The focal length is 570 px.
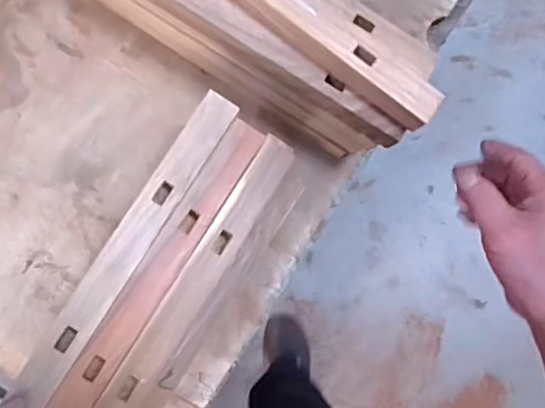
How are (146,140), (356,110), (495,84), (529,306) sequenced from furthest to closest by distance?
(495,84) > (146,140) > (356,110) > (529,306)

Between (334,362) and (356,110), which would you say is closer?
(356,110)

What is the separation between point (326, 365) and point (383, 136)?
89.0cm

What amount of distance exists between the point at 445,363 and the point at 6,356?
43.80 inches

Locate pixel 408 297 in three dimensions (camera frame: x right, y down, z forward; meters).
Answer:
(0.333, 0.231, 1.389)

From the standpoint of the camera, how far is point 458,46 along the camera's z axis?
1433 mm

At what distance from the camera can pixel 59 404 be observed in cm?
41.8

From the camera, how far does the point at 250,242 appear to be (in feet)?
1.82

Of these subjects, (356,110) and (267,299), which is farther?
(267,299)

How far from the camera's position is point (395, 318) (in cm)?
137.6

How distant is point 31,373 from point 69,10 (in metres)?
0.37

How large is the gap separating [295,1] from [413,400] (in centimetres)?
113.2

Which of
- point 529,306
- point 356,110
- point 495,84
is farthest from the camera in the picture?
point 495,84

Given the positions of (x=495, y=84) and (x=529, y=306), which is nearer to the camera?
(x=529, y=306)

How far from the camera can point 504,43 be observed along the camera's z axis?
1494 mm

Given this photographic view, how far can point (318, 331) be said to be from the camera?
130.0cm

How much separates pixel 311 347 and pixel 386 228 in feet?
1.15

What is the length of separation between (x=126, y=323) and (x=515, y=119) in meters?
1.29

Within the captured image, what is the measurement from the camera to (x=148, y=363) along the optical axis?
0.44m

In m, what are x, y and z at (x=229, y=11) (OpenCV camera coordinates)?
(-0.037, -0.162, 0.488)

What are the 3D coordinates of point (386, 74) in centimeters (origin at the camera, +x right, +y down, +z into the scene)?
(9.4, -10.6, 47.8)

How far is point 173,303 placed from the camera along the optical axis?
1.476ft

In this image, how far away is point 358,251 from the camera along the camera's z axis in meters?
1.38
